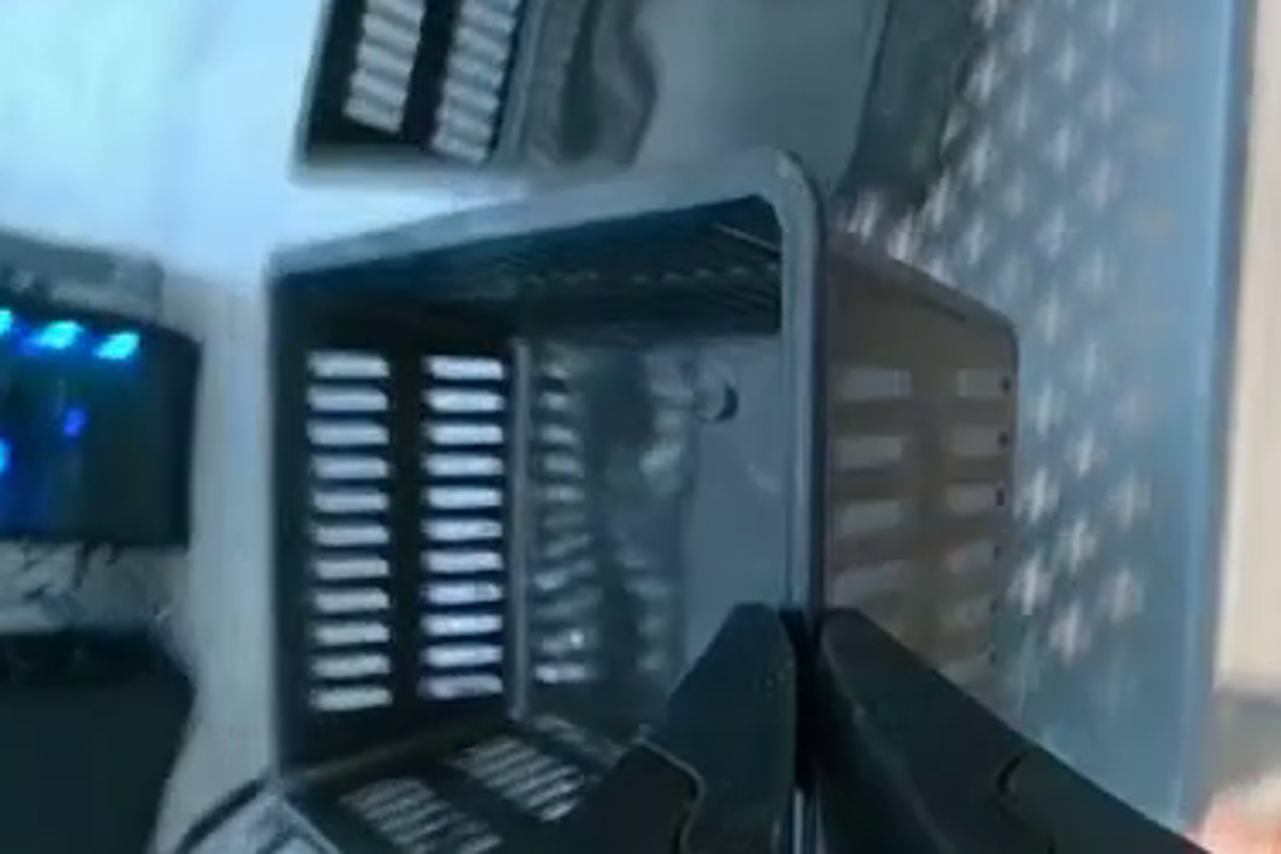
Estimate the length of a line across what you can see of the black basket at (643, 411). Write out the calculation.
Real size ≈ 12.2 cm
Edge pixels: (278, 586), (1009, 424)
Size in the image = √((1009 - 278)² + (586 - 424)²) = 749 px
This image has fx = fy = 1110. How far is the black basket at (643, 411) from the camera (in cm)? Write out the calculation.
Depth = focal length · real size / size in the image = 1110 · 12.2 / 749 = 18.1 cm
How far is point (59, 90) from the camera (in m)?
2.883
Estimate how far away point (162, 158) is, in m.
2.465
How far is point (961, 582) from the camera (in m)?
0.153
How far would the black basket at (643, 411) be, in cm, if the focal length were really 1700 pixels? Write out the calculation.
Depth = focal length · real size / size in the image = 1700 · 12.2 / 749 = 27.7 cm
